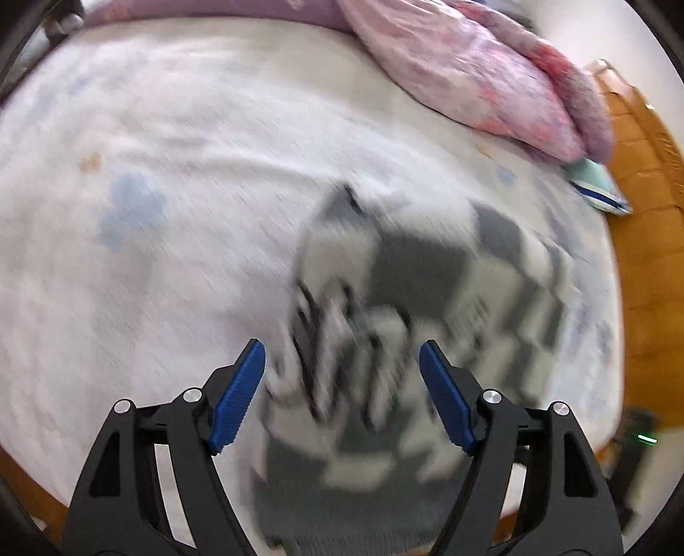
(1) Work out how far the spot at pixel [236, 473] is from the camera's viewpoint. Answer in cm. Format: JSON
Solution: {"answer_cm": 18.6}
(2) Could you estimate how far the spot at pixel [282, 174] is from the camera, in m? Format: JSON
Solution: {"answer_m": 0.272}
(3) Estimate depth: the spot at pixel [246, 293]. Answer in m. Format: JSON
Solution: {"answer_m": 0.234}
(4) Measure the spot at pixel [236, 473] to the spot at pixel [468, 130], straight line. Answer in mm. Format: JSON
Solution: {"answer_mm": 606}
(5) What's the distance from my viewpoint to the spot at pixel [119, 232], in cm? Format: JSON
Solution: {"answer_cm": 20.2}
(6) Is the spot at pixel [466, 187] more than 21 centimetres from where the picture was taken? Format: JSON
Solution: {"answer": true}
